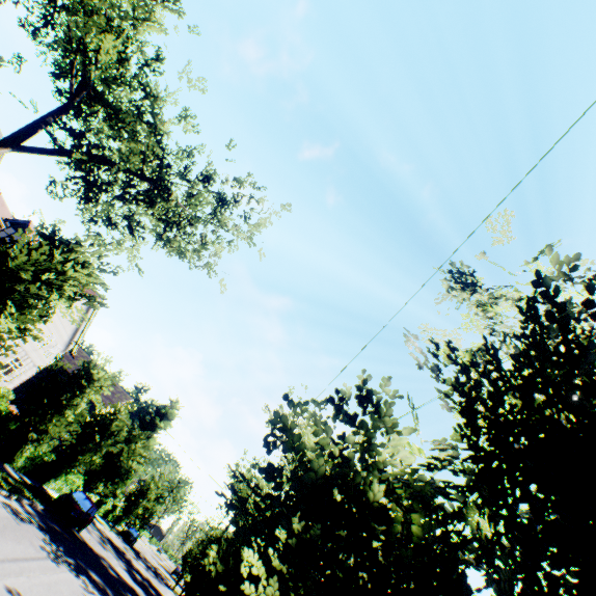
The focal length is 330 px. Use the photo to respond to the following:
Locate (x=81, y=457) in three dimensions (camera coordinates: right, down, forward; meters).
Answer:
(-12.88, 9.44, 19.53)

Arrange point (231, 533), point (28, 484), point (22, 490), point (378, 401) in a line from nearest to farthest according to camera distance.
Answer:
point (378, 401), point (231, 533), point (22, 490), point (28, 484)

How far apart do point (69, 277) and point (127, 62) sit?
10337 mm

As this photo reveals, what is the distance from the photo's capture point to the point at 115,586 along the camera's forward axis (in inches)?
759

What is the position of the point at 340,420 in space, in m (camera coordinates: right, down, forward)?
(0.36, 1.05, 2.94)

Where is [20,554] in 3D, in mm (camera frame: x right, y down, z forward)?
(-9195, 8479, 10893)

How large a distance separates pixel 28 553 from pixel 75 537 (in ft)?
36.4

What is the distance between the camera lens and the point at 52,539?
15.6 meters

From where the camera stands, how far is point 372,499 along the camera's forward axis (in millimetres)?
1803

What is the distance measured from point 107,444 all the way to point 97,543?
10.3 metres

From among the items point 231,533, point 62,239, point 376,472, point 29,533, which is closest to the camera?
point 376,472

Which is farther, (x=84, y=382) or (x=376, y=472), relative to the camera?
(x=84, y=382)

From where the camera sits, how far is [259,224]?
18.5 m

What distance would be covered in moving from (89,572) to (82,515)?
5.23 meters

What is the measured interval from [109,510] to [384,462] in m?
54.2

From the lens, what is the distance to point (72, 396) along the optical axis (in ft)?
49.9

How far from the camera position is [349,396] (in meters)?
3.00

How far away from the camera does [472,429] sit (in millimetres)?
2099

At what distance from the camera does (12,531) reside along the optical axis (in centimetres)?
1200

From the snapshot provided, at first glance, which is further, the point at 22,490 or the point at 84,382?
the point at 22,490

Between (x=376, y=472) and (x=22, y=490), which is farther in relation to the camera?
(x=22, y=490)

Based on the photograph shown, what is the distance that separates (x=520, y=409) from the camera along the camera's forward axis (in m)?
2.03

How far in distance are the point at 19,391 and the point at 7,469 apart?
3380 centimetres
